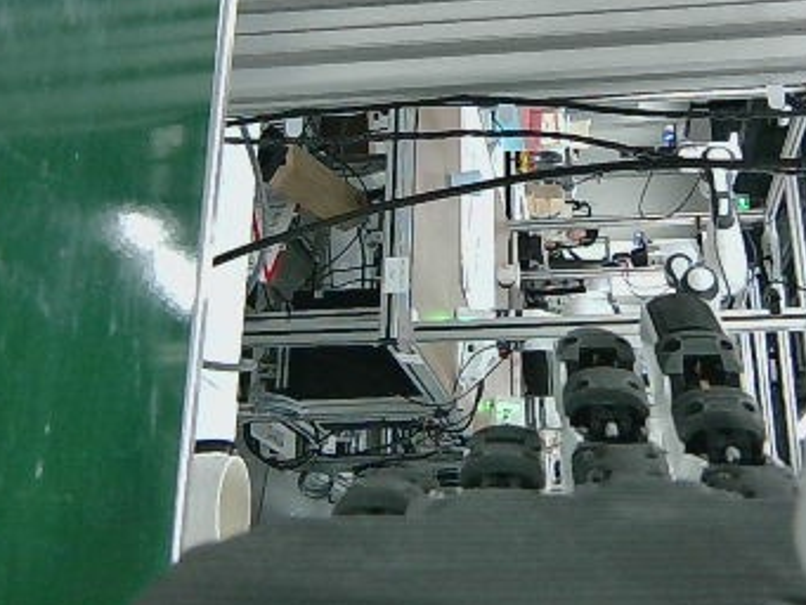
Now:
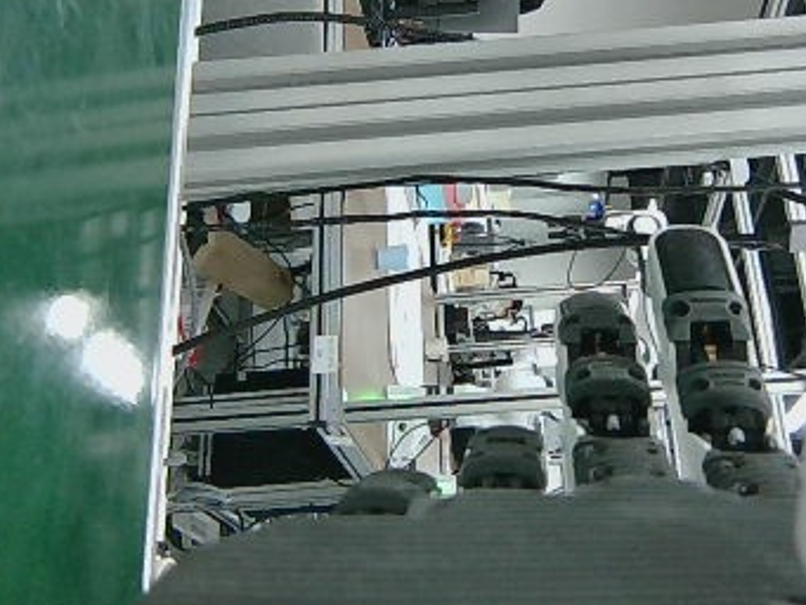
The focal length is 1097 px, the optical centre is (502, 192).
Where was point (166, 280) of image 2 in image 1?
[208, 184]
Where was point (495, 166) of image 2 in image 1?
[535, 88]
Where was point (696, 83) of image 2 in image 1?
[734, 10]
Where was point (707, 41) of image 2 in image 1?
out of view
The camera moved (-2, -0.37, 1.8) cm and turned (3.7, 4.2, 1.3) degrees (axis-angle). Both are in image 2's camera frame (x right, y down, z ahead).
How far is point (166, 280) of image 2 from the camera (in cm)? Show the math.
In image 1: (208, 184)
Lens distortion: small
Corrected for the turn = (208, 184) rotated by (-3.7, -4.2, -1.3) degrees = (120, 263)
Shift in x = 120 − 166 = -46 px
Pixels from centre = 120 − 502 = -382 px
Depth = (focal length × move right − pixels from centre × move ahead) / shift = (1097 × (-2) − (-382) × 1.8) / (-46) = (-2194 − (-687.6)) / (-46) = -1506.4 / (-46) = 32.7 cm
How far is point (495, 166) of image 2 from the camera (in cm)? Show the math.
In image 1: (535, 88)
Lens distortion: small
Corrected for the turn = (535, 88) rotated by (-3.7, -4.2, -1.3) degrees = (453, 159)
Shift in x = 453 − 495 = -42 px
Pixels from centre = 453 − 502 = -49 px
Depth = (focal length × move right − pixels from centre × move ahead) / shift = (1097 × (-2) − (-49) × 1.8) / (-42) = (-2194 − (-88.2)) / (-42) = -2105.8 / (-42) = 50.1 cm
